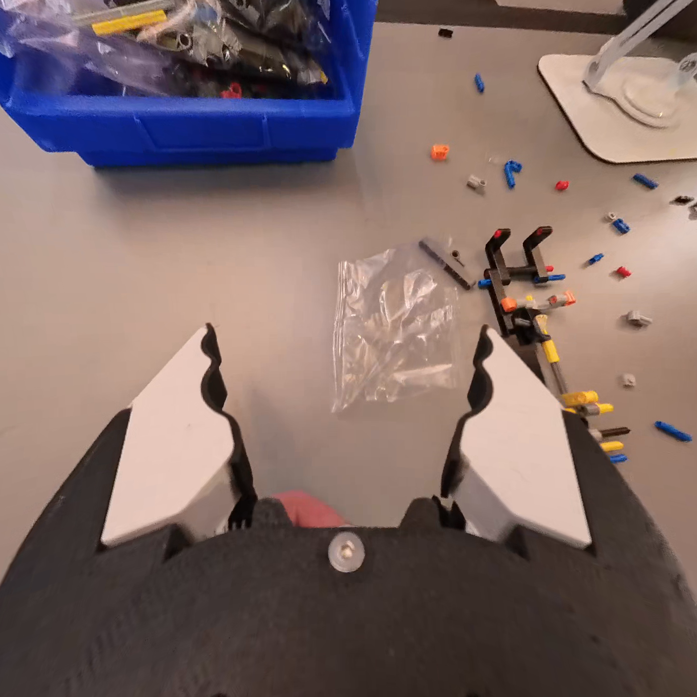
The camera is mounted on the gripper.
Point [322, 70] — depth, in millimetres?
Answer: approximately 218 mm
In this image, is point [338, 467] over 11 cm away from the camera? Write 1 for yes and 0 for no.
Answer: 1
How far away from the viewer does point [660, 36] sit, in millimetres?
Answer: approximately 405 mm
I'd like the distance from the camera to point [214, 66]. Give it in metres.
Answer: approximately 0.190 m
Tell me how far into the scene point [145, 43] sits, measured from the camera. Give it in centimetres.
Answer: approximately 17.2 cm
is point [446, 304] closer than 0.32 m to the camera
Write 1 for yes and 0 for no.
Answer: 1
